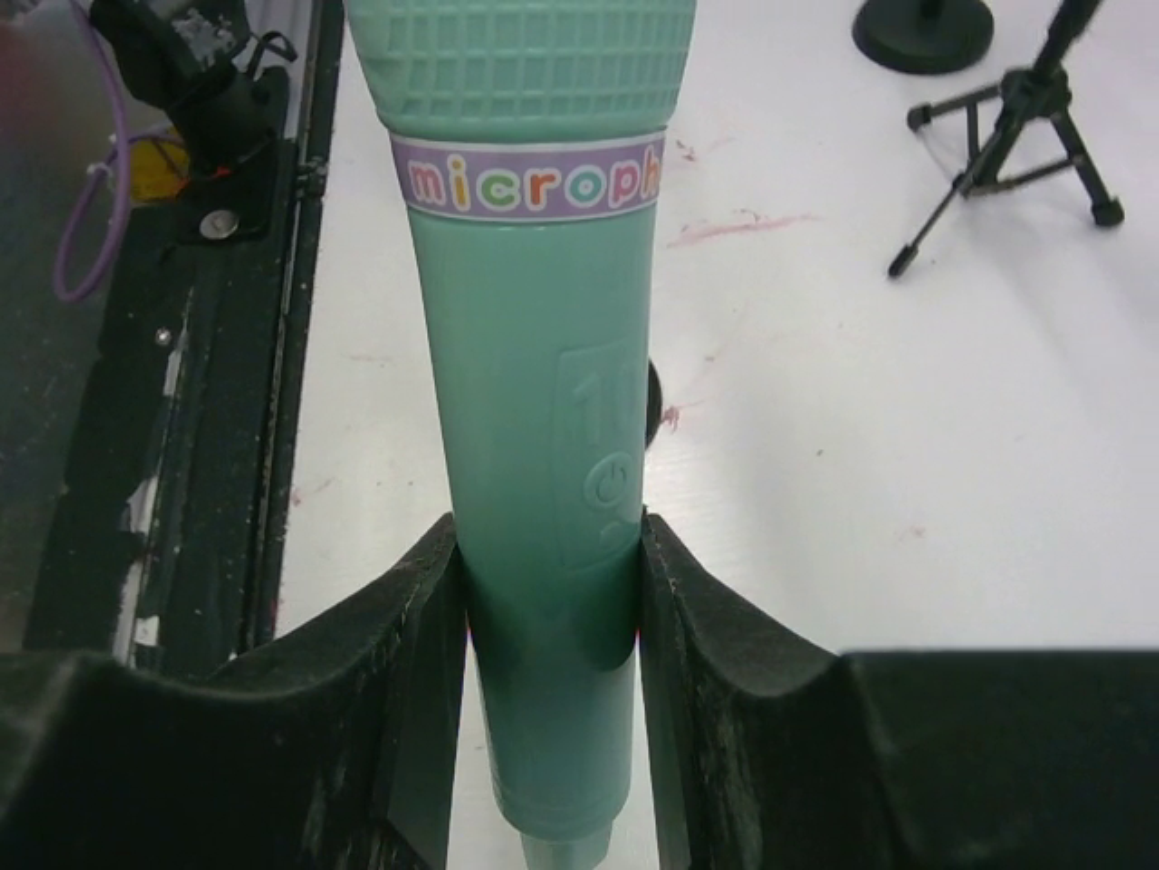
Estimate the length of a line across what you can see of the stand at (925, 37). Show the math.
Real size ≈ 10.6 cm
Opposite edges: (853, 37), (991, 37)
Apparent size = 991 - 853 = 138 px
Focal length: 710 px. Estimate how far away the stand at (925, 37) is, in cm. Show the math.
Distance from the camera = focal length * real size / apparent size = 710 * 10.6 / 138 = 54.5 cm
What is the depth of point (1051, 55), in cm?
39.6
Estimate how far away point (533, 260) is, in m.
0.089
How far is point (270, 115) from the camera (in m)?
0.586
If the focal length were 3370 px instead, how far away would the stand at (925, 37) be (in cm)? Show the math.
Distance from the camera = focal length * real size / apparent size = 3370 * 10.6 / 138 = 258.9 cm
